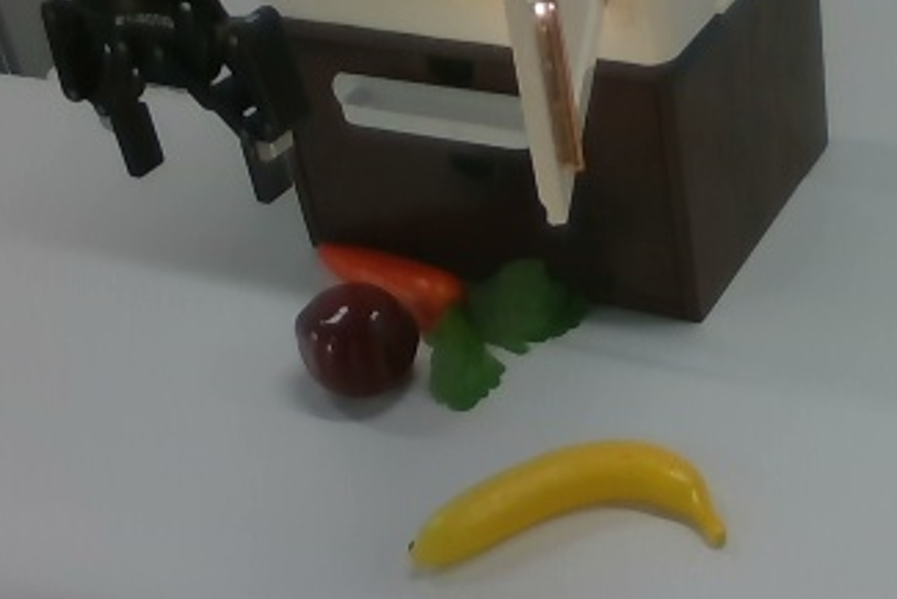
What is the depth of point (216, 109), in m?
0.840
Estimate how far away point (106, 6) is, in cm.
80.5
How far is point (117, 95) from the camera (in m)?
0.875
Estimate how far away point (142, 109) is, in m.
0.907
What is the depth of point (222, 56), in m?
0.846
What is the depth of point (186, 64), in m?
0.832
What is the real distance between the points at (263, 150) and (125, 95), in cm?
10.1
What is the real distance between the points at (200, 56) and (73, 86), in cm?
10.5
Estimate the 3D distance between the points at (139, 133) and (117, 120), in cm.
1.7
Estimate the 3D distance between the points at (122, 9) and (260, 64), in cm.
7.0
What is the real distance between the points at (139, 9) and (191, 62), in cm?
4.2
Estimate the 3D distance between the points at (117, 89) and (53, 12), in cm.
5.1
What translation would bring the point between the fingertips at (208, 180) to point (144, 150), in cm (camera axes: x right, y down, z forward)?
-3.8, -1.7, 1.6
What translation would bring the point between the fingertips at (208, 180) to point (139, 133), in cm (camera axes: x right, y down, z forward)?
-4.0, -2.6, 1.0
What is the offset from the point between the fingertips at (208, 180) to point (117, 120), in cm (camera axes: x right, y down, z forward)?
-4.8, -3.2, -0.3
